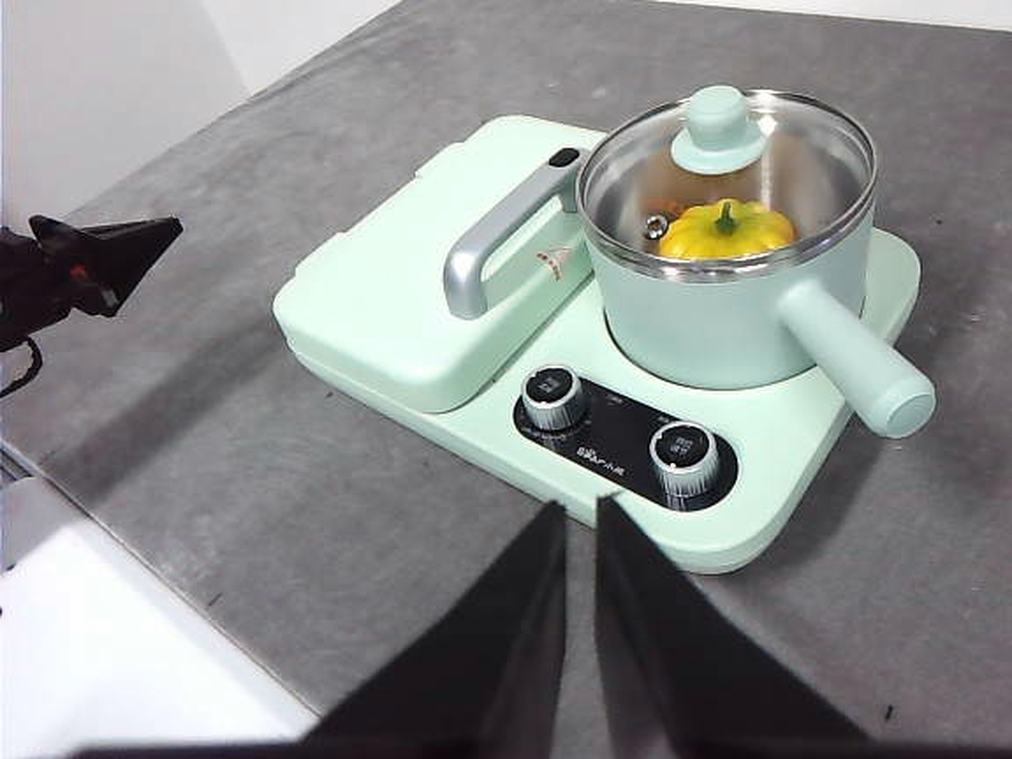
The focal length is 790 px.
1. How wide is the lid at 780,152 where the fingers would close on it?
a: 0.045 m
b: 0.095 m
b
